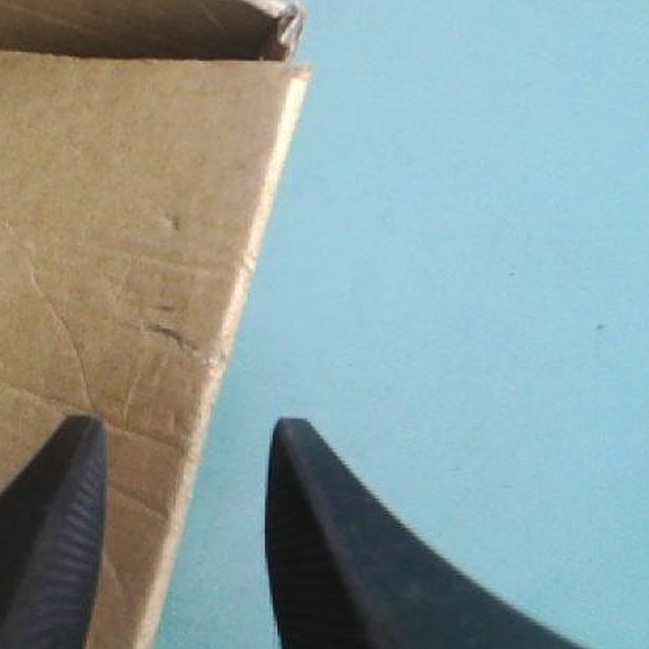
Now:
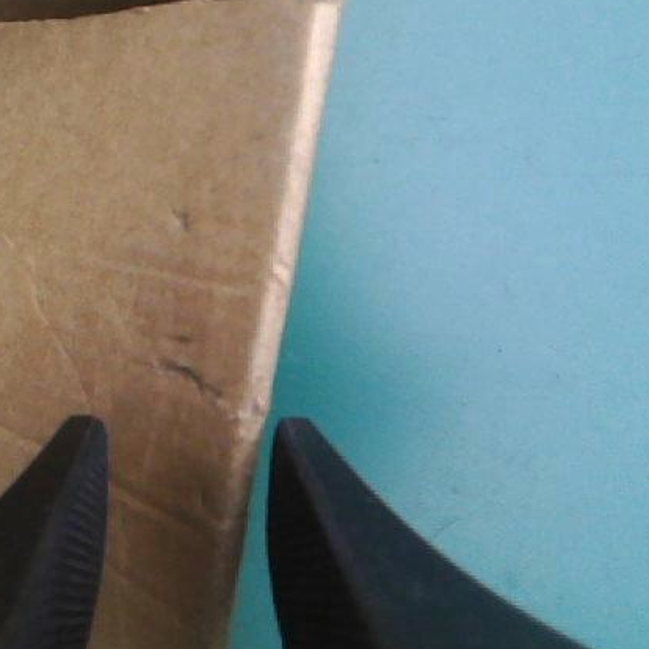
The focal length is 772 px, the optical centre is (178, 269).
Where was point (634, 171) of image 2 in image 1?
[455, 239]
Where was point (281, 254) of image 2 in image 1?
[251, 250]
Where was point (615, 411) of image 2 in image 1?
[426, 418]
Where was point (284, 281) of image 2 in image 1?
[251, 269]
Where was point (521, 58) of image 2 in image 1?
[386, 143]
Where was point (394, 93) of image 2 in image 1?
[292, 153]
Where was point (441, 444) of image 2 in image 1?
hidden
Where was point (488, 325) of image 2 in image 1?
[343, 343]
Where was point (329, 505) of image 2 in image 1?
on the gripper
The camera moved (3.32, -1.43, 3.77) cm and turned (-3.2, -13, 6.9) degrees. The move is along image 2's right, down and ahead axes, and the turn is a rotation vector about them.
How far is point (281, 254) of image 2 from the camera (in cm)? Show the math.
Same point in image 1: (251, 250)
Lens distortion: small
With the camera's turn undone = (251, 250) rotated by (3.2, 13, -6.9) degrees = (429, 185)
Shift in x = 429 - 281 = 148 px
Pixels from centre = 429 - 178 = 251 px
Depth = (focal length * move right - pixels from centre * move ahead) / shift = (772 * 3.32 - 251 * 3.77) / 148 = (2563.04 - 946.27) / 148 = 1616.77 / 148 = 10.9 cm
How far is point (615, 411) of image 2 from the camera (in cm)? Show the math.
Same point in image 1: (426, 418)
Lens distortion: small
With the camera's turn undone = (426, 418) rotated by (3.2, 13, -6.9) degrees = (651, 342)
Shift in y = 342 - 411 = -69 px
Pixels from centre = 342 - 269 = 73 px
Depth = (focal length * move down - pixels from centre * move ahead) / shift = (772 * (-1.43) - 73 * 3.77) / (-69) = (-1103.96 - 275.21) / (-69) = -1379.17 / (-69) = 20.0 cm
